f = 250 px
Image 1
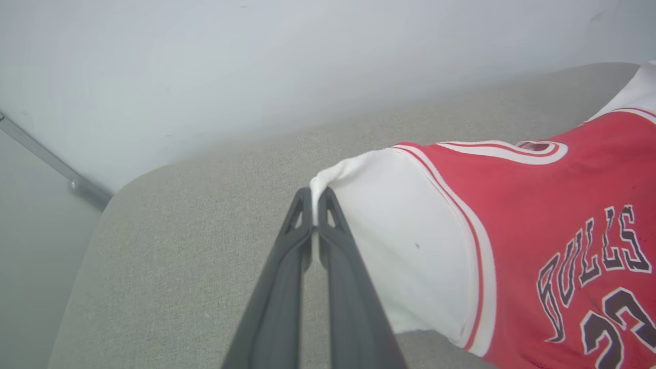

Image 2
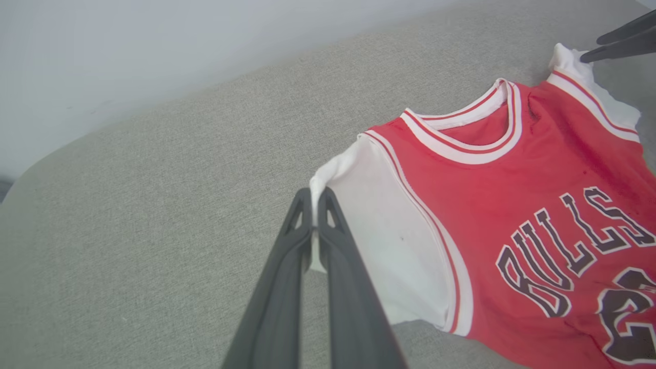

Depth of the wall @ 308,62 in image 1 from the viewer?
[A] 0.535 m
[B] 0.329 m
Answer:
A
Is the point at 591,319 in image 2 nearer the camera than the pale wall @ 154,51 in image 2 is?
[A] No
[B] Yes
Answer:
B
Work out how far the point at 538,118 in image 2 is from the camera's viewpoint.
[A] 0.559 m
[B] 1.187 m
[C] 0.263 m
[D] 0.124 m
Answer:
C
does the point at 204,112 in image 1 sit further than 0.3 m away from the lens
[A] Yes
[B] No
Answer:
A
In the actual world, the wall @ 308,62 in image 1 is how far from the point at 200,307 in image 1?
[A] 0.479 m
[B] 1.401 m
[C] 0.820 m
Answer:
A
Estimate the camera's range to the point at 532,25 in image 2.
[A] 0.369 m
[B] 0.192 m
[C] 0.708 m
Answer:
A
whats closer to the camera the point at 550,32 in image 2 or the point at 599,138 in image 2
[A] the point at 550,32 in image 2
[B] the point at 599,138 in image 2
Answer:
B
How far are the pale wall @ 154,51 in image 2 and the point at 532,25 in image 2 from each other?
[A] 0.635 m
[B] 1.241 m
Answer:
A
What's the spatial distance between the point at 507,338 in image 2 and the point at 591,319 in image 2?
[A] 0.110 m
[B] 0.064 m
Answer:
B
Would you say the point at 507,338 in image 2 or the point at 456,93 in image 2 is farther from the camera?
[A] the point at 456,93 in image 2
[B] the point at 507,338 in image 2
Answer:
A
